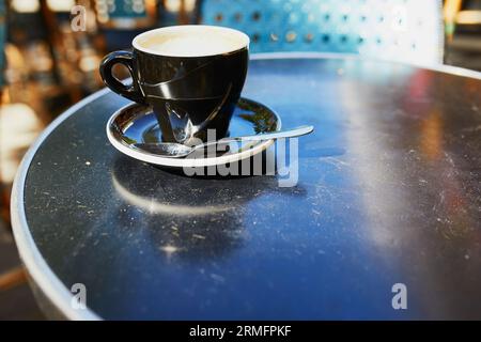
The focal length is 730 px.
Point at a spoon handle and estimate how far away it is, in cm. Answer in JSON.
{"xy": [263, 136], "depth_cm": 56.5}
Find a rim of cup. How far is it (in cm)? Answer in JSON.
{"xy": [195, 30], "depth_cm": 63.6}
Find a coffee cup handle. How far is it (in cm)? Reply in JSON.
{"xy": [115, 82], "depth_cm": 60.0}
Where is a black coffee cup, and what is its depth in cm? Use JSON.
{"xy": [184, 77], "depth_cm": 54.9}
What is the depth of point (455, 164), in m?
0.585
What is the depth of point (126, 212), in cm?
52.4
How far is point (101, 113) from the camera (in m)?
0.688
